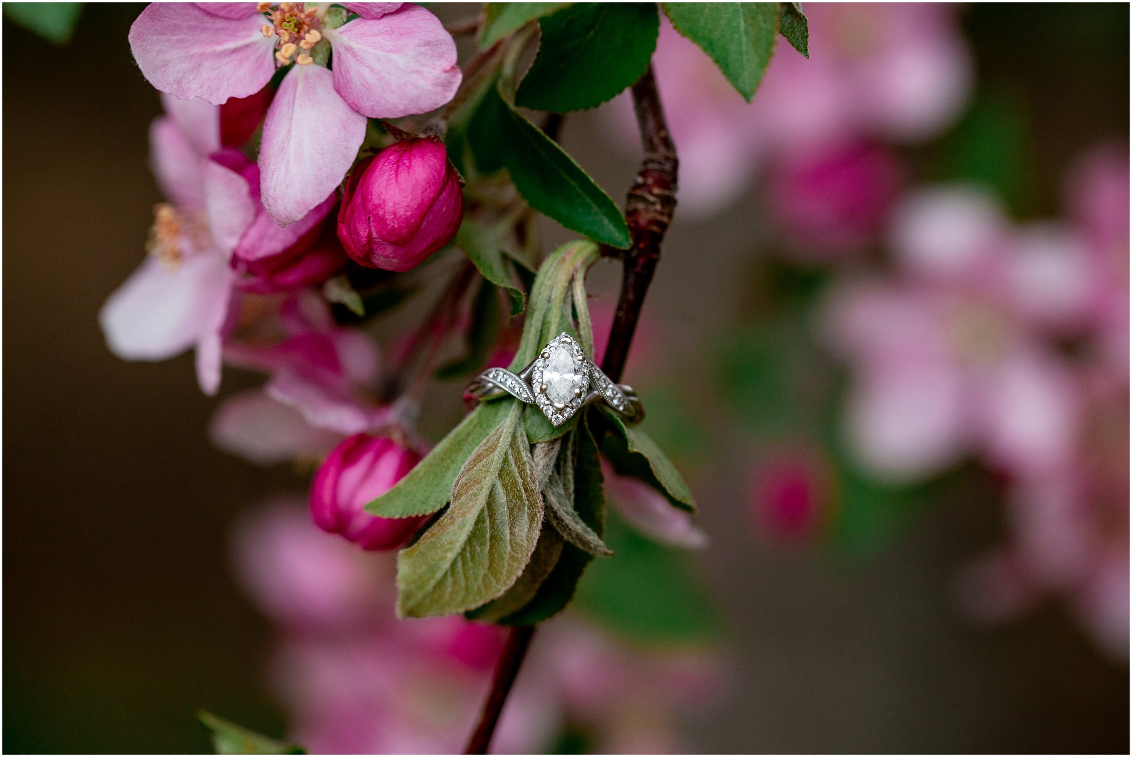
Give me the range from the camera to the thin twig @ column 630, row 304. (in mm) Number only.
177
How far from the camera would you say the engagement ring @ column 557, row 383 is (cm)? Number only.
17
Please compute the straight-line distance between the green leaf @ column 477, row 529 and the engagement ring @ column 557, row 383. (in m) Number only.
0.02
